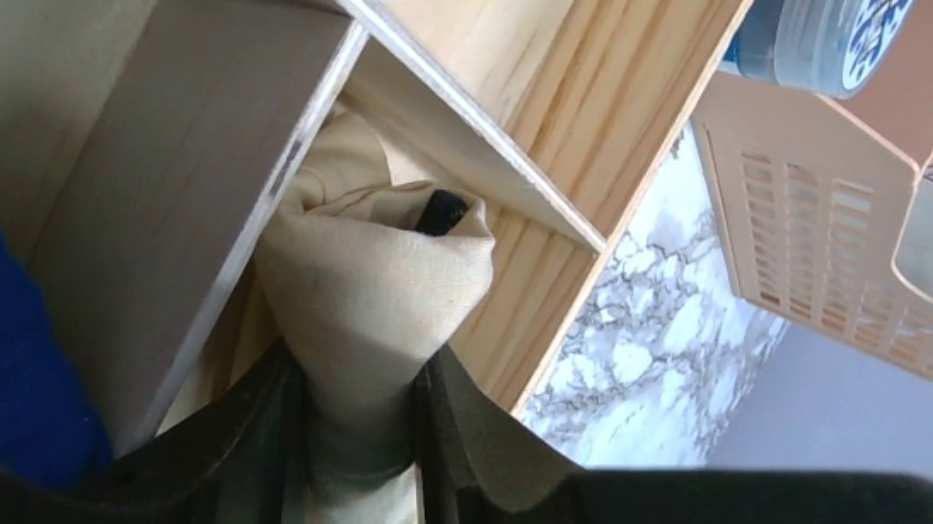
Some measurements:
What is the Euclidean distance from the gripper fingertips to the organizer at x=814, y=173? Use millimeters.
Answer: The organizer at x=814, y=173 is 241 mm away.
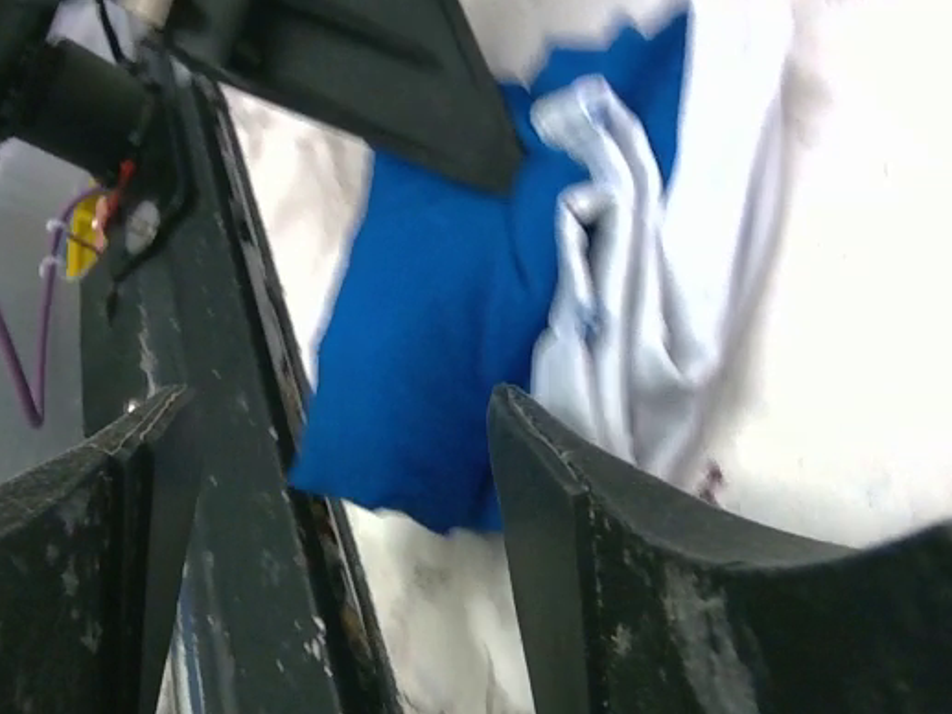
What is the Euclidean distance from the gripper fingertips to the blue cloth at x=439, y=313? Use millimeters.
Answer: The blue cloth at x=439, y=313 is 32 mm away.
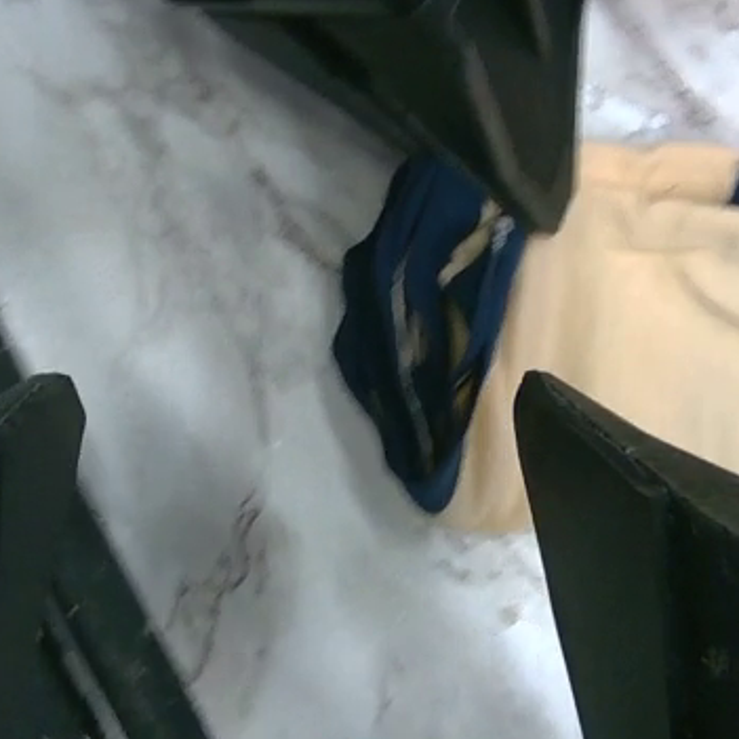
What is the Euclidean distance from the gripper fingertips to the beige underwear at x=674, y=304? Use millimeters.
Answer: The beige underwear at x=674, y=304 is 94 mm away.
